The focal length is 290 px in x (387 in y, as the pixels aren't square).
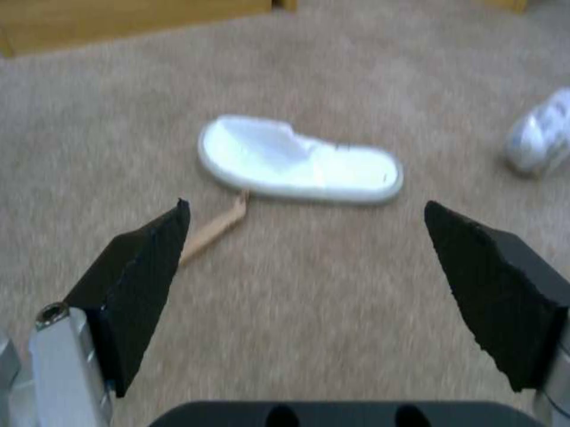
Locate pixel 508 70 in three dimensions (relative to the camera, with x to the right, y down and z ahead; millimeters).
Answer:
(542, -261, 695)

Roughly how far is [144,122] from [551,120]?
0.62 meters

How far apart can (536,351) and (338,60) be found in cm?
65.5

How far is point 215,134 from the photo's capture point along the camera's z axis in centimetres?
39.7

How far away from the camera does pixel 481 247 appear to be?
9.1 cm

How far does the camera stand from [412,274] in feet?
1.04

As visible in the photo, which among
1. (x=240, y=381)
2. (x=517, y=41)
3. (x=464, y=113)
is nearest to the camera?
(x=240, y=381)

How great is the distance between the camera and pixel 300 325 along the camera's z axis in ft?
0.89

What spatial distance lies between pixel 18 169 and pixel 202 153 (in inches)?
9.27

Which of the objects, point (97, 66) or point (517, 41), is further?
point (517, 41)

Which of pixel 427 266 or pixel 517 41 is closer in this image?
pixel 427 266

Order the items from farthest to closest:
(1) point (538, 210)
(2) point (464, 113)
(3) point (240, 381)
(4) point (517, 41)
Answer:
(4) point (517, 41)
(2) point (464, 113)
(1) point (538, 210)
(3) point (240, 381)

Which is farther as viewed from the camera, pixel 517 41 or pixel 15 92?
pixel 517 41

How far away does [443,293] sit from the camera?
30.5 centimetres

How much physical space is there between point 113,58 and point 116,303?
2.117 feet

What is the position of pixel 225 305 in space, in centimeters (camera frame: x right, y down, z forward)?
(-5.8, 6.7, 27.8)

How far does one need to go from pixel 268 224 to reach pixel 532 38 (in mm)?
984

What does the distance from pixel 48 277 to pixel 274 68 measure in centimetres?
47.5

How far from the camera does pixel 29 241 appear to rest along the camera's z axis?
1.010 feet

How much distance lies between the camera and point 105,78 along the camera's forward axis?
531mm

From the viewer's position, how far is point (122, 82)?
526 mm

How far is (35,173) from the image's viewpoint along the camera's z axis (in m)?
0.37

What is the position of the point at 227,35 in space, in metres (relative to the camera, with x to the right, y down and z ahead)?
(-0.140, -0.323, 0.697)
